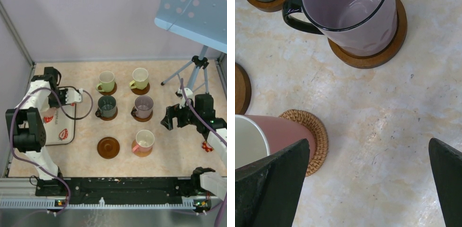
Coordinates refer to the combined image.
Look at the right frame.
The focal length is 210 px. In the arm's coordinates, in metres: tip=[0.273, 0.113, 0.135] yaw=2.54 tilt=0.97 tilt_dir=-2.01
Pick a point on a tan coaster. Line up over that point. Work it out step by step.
Tan coaster: pixel (315, 137)
Where the gripper would land: (392, 138)
Offset right in the picture ~ -0.107 m
Offset up in the picture ~ 0.000 m
Picture right, in the arm's axes = (cos(yaw), sin(yaw)) = (cos(2.54), sin(2.54)) = (-0.824, 0.566)
Picture up, in the arm's axes = (-sin(yaw), cos(yaw)) = (-0.566, -0.824)
Move = offset right * picture right + offset up * picture up = -0.107 * (-0.824, 0.566) + 0.000 * (-0.566, -0.824) = (0.088, -0.061) m
Goal = tip + move = (0.273, 0.113) + (0.088, -0.061) = (0.361, 0.052) m
Length of the move = sqrt(0.088**2 + (-0.061)**2) = 0.107 m
Lined up already (within 0.02 m)? 0.107 >= 0.02, so no
